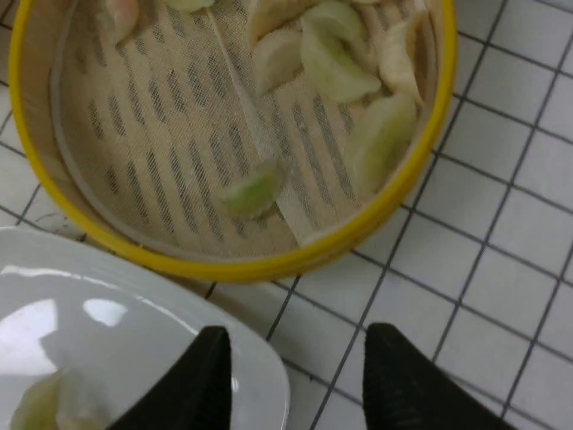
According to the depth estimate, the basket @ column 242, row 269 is 28.4 centimetres from the camera.
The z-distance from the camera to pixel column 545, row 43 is 35.9 centimetres.
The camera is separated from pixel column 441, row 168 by 35.0 centimetres.
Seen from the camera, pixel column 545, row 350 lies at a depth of 32.2 centimetres.
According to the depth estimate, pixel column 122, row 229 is 32.4 centimetres from the camera.
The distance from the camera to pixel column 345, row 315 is 33.6 centimetres.
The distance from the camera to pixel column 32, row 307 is 35.4 centimetres.
